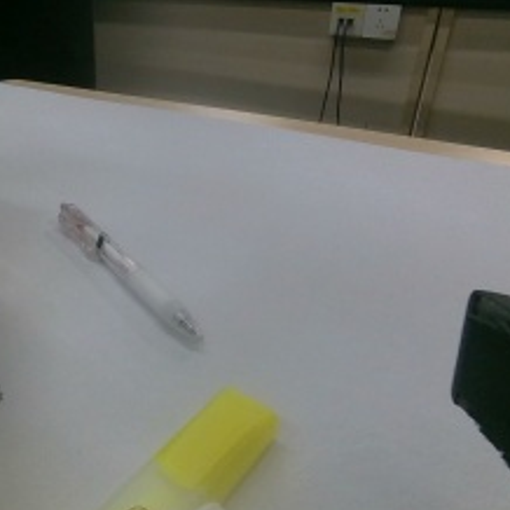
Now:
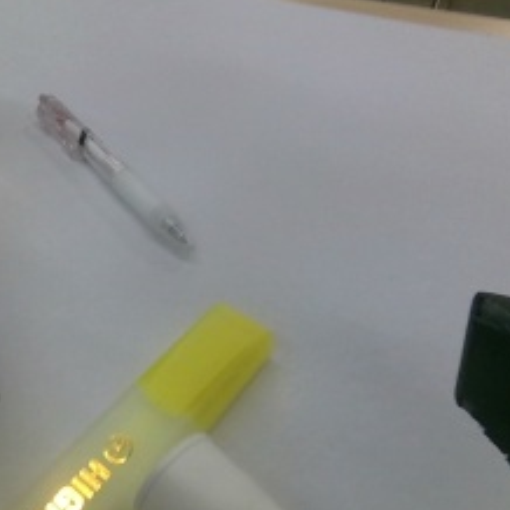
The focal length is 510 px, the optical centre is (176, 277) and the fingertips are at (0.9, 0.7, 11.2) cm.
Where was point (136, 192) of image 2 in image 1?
[149, 289]
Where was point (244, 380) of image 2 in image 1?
[253, 458]
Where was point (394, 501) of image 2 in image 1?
out of view
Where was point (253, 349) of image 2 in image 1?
[261, 428]
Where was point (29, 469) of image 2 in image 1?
out of view
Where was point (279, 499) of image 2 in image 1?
out of view
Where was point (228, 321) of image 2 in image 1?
[236, 403]
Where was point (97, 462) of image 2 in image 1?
out of view
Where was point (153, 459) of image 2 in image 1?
out of view
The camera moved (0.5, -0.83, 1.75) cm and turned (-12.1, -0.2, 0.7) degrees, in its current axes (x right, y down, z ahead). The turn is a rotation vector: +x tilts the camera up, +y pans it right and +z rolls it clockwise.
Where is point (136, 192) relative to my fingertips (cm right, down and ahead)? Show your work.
Same point in image 1: (149, 289)
Lens distortion: small
Without the rotation = (149, 289) rotated by (12.1, 0.2, -0.7) degrees = (150, 180)
Shift in x = 150 - 136 = 14 px
Pixels from centre = 150 - 176 = -26 px
Depth = (focal length * move right - pixels from centre * move ahead) / shift = (510 * 0.5 - (-26) * 1.75) / 14 = (255 - (-45.5)) / 14 = 300.5 / 14 = 21.5 cm
Right of the camera = (x - centre x) * depth / focal length = (136 - 176) * 21.5 / 510 = -1.7 cm
Down from the camera = (y - centre y) * depth / focal length = (192 - 277) * 21.5 / 510 = -3.6 cm
Offset = (right, down, depth) - fingertips = (-1.7, -3.6, 21.5) - (0.9, 0.7, 11.2) = (-2.6, -4.3, 10.3) cm
If I closed now, would that point be between the fingertips? no
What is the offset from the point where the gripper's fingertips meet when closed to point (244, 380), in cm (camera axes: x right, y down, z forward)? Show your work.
Same point in image 1: (253, 458)
Lens distortion: small
Without the rotation = (253, 458) rotated by (12.1, 0.2, -0.7) degrees = (252, 343)
Shift in y = 343 - 380 = -37 px
Pixels from centre = 343 - 277 = 66 px
Depth = (focal length * move down - pixels from centre * move ahead) / shift = (510 * (-0.83) - 66 * 1.75) / (-37) = (-423.3 - 115.5) / (-37) = -538.8 / (-37) = 14.6 cm
Right of the camera = (x - centre x) * depth / focal length = (244 - 176) * 14.6 / 510 = 1.9 cm
Down from the camera = (y - centre y) * depth / focal length = (380 - 277) * 14.6 / 510 = 2.9 cm
Offset = (right, down, depth) - fingertips = (1.9, 2.9, 14.6) - (0.9, 0.7, 11.2) = (1.0, 2.2, 3.4) cm
If I closed now, would that point be between the fingertips? no
